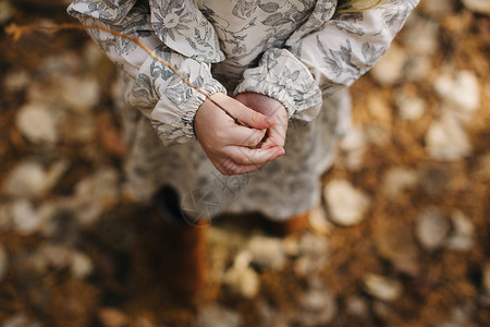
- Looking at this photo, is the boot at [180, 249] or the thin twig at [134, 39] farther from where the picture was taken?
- The boot is the farther one.
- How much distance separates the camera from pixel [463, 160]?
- About 104.8 cm.
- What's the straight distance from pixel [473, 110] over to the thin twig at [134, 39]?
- approx 72.7 cm
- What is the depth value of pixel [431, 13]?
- Maybe 113.5 cm.
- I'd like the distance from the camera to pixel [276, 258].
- I'd estimate 100.0 cm.
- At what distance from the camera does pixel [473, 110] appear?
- I'd estimate 107.8 cm.
